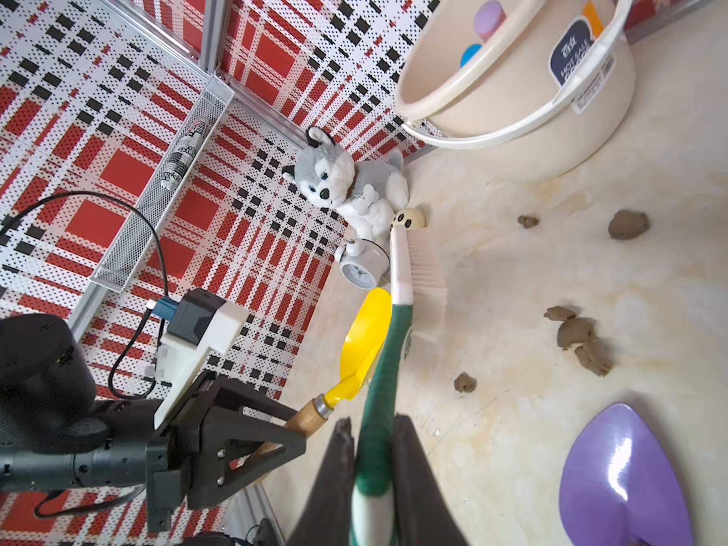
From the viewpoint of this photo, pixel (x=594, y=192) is 31.1 cm away.
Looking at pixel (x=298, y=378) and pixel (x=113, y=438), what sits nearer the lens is pixel (x=113, y=438).
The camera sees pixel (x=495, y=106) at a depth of 27.4 cm.
